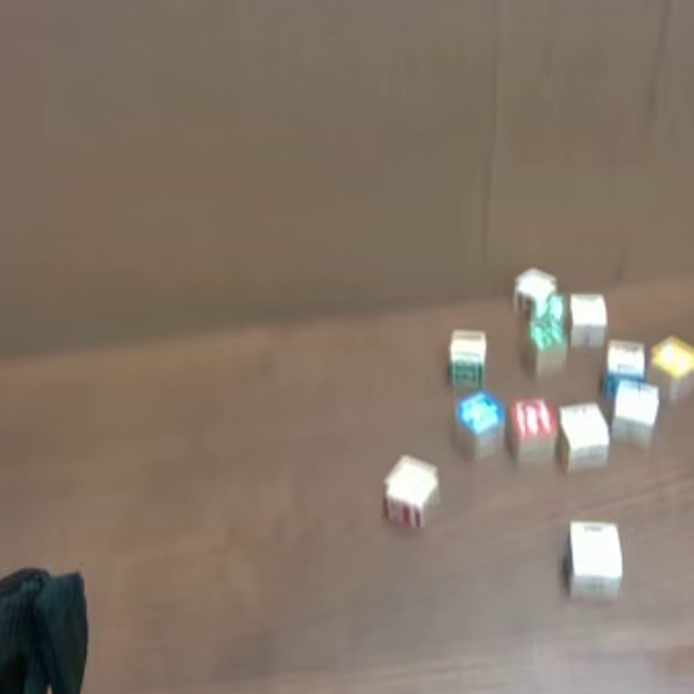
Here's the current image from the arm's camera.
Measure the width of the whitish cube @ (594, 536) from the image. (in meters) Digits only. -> 0.033
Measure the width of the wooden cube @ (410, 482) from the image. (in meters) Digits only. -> 0.038
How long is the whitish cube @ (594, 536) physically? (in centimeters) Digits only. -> 4.6
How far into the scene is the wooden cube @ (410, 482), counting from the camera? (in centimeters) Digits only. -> 48.5
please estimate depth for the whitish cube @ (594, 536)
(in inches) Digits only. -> 17.4
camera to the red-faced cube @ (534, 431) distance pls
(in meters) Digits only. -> 0.519
